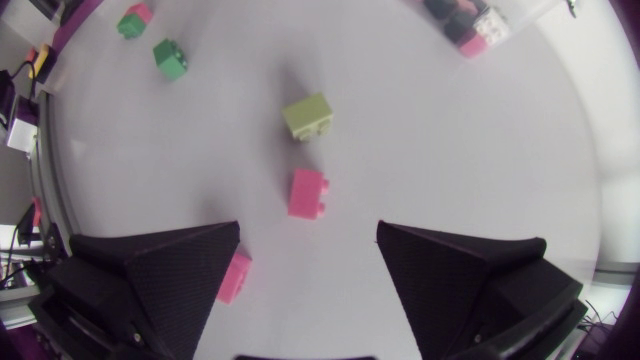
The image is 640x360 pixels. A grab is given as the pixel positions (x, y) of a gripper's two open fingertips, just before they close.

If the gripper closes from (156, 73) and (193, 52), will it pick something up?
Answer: Yes

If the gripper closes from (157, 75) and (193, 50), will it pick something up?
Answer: Yes

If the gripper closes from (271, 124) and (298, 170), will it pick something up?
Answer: No

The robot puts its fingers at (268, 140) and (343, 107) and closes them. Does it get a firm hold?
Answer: Yes

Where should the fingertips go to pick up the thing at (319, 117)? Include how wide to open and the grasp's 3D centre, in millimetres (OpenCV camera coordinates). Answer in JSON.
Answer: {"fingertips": [[264, 143], [348, 105]], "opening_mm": 74, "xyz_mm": [-3, -35, 176]}

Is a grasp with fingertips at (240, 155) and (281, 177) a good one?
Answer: No

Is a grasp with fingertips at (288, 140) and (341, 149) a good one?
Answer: No

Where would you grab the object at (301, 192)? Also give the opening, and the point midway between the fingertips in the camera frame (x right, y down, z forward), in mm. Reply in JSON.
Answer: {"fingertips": [[278, 190], [333, 199]], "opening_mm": 42, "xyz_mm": [-4, 20, 168]}

